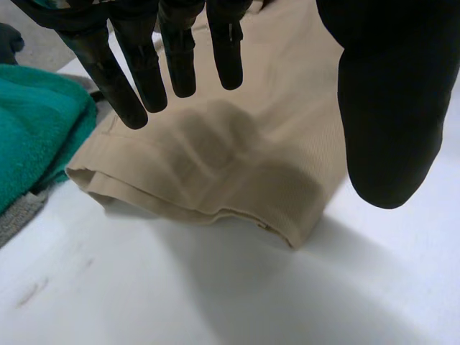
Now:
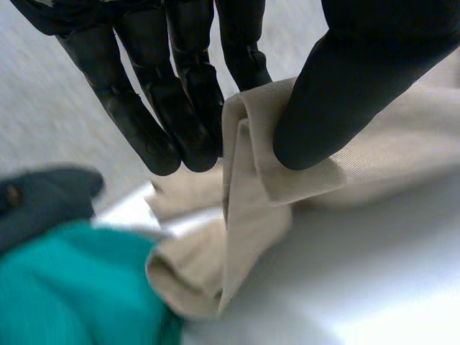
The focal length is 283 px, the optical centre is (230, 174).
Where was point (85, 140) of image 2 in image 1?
out of view
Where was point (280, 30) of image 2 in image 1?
out of view
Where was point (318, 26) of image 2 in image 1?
out of view
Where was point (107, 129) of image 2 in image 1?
out of view
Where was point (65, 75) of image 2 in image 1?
out of view
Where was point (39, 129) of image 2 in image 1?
out of view
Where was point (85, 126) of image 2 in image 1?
out of view
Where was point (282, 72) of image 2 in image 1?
out of view
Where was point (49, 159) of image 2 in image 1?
out of view
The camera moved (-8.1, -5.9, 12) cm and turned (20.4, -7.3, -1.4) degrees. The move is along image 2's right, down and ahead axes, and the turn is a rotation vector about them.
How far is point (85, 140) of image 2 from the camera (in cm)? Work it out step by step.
Same point in image 1: out of view, so can't triangulate
Depth by eye ≈ 55.4 cm
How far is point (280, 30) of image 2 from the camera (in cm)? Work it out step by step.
Same point in image 1: out of view, so can't triangulate
Depth by eye ≈ 76.8 cm
